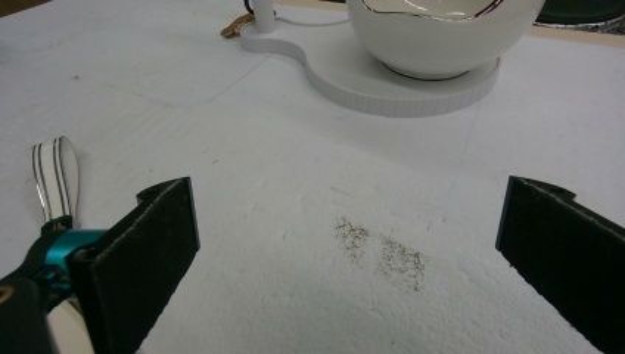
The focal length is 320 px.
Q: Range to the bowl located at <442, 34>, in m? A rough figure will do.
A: roughly 0.20 m
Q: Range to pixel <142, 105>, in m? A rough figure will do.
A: roughly 0.28 m
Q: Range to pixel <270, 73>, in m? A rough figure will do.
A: roughly 0.30 m
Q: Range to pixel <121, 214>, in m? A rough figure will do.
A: roughly 0.19 m
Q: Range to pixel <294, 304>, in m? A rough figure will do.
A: roughly 0.15 m
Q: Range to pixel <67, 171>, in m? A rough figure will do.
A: roughly 0.20 m
